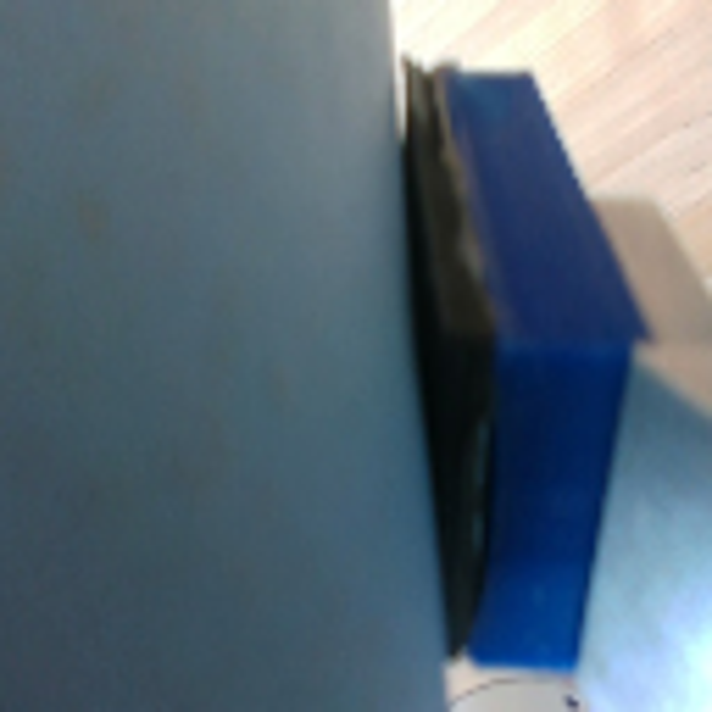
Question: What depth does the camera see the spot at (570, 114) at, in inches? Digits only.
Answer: 12.4

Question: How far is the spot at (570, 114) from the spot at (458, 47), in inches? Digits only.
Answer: 2.3

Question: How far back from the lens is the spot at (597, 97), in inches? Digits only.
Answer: 12.2

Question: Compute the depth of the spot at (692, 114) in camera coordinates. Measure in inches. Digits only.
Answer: 12.4

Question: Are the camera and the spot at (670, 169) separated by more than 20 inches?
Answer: nope

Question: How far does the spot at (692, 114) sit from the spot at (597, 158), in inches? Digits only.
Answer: 1.7

